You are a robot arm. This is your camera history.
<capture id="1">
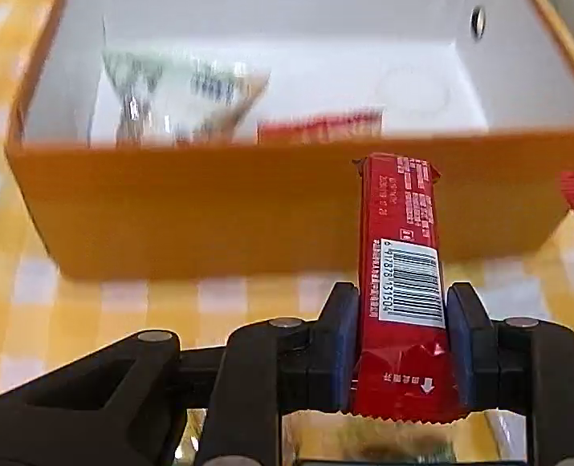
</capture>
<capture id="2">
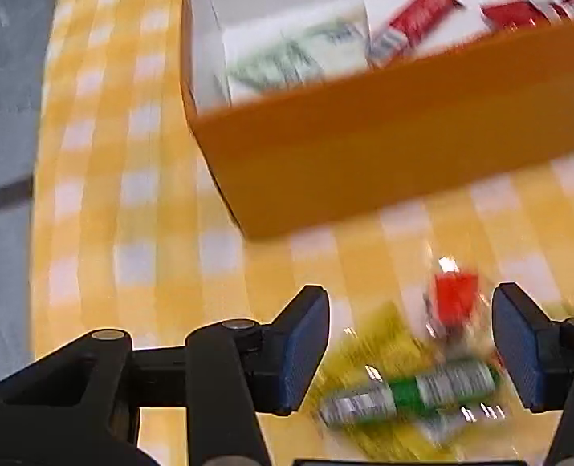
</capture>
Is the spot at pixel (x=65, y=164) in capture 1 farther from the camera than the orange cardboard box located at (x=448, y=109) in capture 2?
no
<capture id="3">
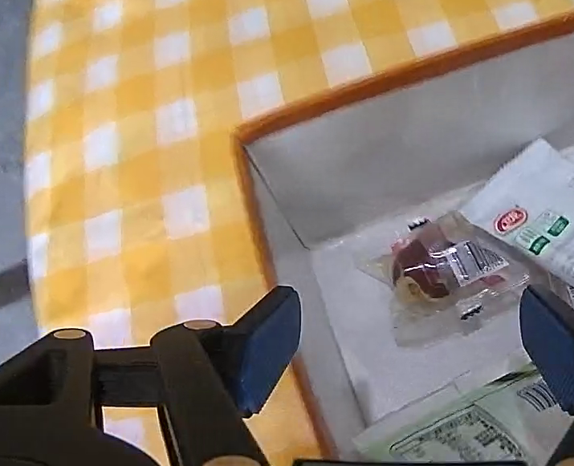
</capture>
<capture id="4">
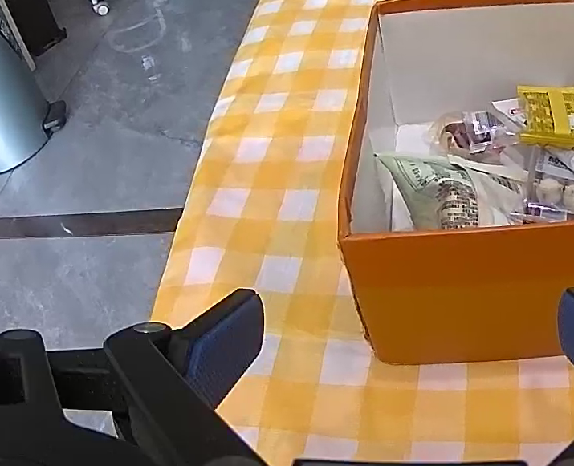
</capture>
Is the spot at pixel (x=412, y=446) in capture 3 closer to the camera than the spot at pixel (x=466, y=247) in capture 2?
yes
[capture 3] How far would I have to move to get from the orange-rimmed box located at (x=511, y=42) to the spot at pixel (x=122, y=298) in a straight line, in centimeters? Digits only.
23.7
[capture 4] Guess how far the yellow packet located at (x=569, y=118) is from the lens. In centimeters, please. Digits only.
33.0
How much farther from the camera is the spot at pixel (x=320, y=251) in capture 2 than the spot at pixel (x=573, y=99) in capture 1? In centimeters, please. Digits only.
4.8
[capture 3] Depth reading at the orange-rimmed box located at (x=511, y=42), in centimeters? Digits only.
19.9
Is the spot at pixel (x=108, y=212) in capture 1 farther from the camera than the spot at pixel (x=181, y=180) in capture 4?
no
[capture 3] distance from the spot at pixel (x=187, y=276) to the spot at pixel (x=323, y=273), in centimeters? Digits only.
7.4
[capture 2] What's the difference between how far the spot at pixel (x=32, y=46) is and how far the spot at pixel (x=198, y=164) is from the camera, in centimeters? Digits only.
82.6
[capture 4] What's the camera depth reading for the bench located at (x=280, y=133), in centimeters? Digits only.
48.8
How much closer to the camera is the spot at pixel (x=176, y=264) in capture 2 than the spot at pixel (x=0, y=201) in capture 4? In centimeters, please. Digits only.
88.9
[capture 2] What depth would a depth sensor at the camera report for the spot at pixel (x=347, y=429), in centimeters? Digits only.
27.3
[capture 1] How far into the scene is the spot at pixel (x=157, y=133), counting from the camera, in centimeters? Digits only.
30.3
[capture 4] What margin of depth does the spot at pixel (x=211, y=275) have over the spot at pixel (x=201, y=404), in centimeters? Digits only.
32.0
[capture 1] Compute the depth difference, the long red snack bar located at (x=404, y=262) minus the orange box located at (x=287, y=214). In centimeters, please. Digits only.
-13.9
